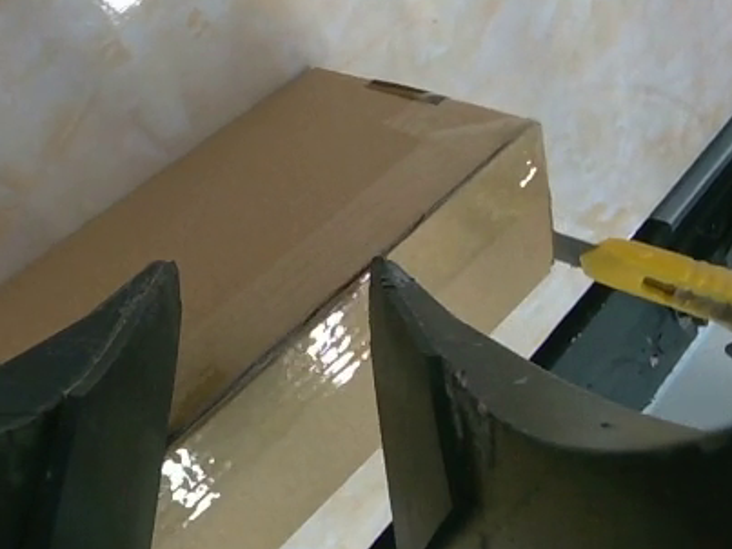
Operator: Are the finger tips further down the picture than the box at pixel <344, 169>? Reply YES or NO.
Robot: YES.
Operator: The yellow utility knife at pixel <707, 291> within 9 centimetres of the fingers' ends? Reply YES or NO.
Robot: NO.
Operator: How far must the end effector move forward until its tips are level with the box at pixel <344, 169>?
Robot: Approximately 0.046 metres.
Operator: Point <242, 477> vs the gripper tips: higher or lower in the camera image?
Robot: Lower.
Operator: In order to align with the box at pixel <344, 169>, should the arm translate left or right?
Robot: Right.
